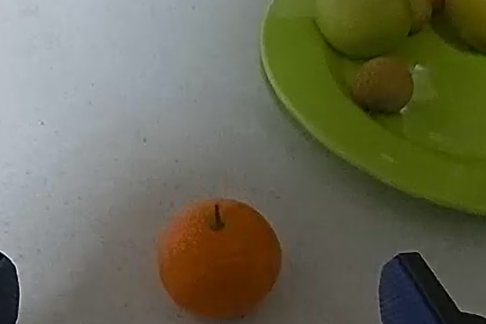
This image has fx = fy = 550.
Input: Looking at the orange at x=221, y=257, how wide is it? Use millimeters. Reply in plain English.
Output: The physical width of the orange at x=221, y=257 comes out to 40 mm.
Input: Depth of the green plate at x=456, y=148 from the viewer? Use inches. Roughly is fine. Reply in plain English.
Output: In this image, the depth of the green plate at x=456, y=148 is roughly 9 in.
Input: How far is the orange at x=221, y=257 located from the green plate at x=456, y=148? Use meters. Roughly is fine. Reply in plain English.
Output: The distance from the orange at x=221, y=257 to the green plate at x=456, y=148 is 0.13 m.
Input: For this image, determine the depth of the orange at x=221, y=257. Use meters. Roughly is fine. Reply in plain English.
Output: The orange at x=221, y=257 is at a depth of 0.17 m.
